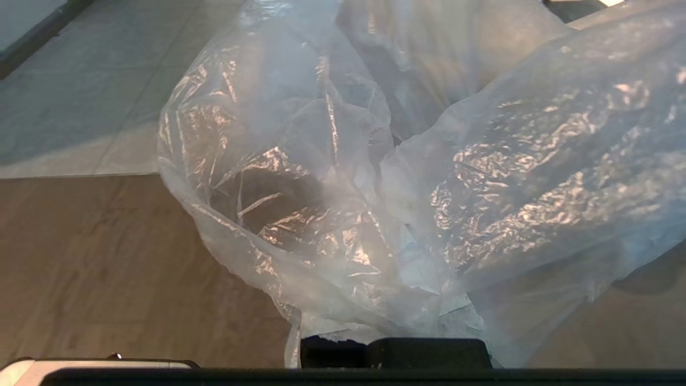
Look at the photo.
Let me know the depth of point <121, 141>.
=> Approx. 111cm
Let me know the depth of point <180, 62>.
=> Approx. 144cm
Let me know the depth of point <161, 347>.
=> Approx. 69cm
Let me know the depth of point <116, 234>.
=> Approx. 87cm
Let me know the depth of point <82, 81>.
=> Approx. 136cm
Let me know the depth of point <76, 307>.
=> Approx. 75cm
